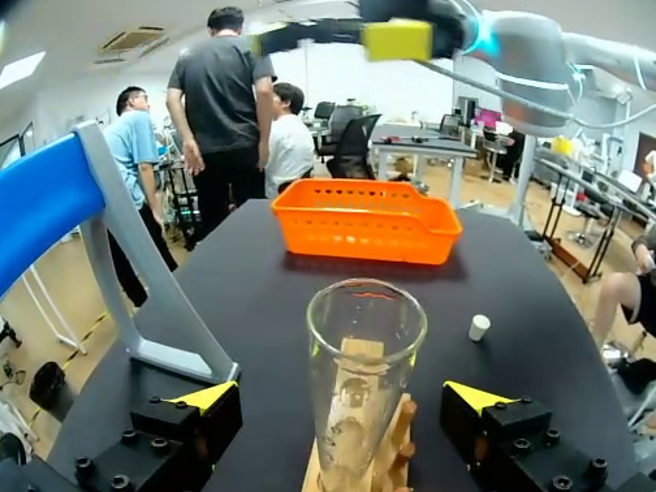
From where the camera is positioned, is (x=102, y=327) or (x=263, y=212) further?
(x=102, y=327)

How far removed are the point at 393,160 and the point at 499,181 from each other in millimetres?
1819

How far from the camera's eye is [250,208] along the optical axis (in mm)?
663

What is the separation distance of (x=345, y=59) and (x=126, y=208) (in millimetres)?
5289

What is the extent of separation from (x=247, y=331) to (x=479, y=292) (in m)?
0.325

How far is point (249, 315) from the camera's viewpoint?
0.340 metres

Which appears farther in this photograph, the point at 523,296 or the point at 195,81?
the point at 195,81

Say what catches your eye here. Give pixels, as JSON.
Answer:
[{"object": "clear glass test tube", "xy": [358, 376]}]

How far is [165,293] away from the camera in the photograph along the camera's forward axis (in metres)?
0.192

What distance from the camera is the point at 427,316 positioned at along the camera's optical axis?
322mm

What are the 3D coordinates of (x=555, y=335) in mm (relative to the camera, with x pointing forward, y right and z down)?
(268, 310, 109)

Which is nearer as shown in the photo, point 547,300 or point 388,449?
point 388,449

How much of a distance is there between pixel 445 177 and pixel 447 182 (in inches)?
12.17

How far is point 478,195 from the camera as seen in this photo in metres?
3.059

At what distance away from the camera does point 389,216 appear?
0.378 metres

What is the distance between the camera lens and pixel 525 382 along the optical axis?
21.9cm

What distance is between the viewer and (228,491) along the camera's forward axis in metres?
0.149

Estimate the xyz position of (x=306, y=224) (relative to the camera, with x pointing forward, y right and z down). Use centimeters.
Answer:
(41.8, -3.2, -3.3)
